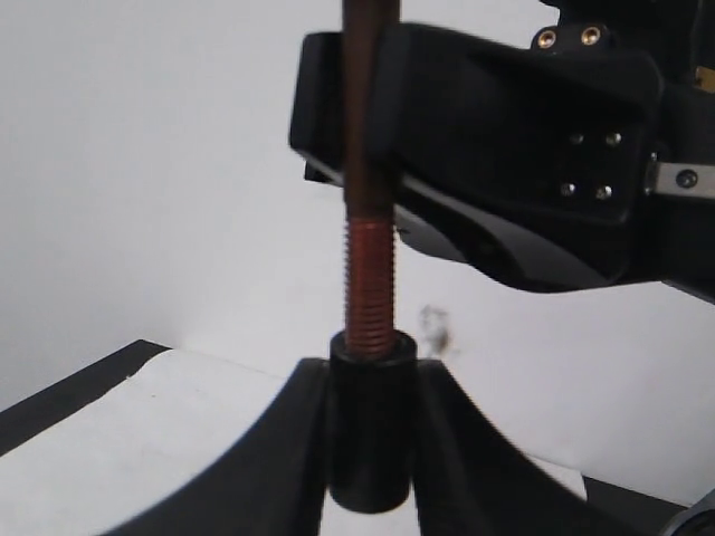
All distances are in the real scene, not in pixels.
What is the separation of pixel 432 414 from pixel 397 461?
0.022 meters

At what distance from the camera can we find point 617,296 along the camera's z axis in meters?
0.596

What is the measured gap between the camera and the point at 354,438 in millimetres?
106

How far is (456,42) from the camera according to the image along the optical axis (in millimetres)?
94

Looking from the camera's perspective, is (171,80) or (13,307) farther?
(13,307)

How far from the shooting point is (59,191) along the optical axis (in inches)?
31.81

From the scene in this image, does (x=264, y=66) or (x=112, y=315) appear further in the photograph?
(x=112, y=315)

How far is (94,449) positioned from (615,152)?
25.28 inches

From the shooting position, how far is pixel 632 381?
0.624m

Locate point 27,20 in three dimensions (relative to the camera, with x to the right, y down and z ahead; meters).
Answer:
(-0.433, -0.292, 0.727)

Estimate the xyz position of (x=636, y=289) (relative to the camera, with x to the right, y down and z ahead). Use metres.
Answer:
(0.293, 0.048, 0.587)

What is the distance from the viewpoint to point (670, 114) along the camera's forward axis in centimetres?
13.5

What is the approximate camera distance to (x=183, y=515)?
0.063 m

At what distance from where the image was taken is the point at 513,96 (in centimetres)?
10.9

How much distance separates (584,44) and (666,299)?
51.4cm

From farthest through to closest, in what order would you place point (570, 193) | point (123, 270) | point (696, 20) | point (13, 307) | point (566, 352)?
1. point (13, 307)
2. point (123, 270)
3. point (566, 352)
4. point (696, 20)
5. point (570, 193)

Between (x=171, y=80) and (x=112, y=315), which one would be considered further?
(x=112, y=315)

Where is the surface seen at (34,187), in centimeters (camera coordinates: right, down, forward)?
(-47.9, -8.4, 82.3)

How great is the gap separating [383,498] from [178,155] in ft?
2.210

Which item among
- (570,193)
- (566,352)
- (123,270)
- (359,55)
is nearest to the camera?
(359,55)

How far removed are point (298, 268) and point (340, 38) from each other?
626mm

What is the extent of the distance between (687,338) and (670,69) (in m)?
0.529

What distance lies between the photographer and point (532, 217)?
115 mm
